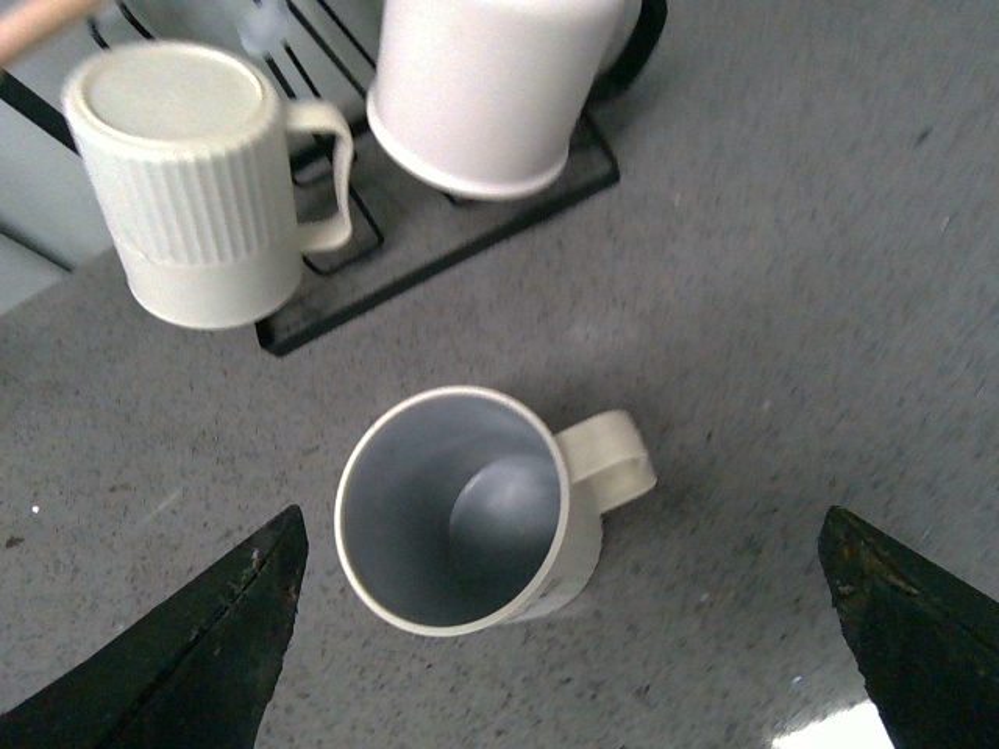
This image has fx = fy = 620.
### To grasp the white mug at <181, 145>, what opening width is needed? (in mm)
105

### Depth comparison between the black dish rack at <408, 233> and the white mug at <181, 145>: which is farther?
black dish rack

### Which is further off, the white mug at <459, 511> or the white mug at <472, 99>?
white mug at <459, 511>

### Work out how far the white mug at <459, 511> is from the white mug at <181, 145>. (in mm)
195

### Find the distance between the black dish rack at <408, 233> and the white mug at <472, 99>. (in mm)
148

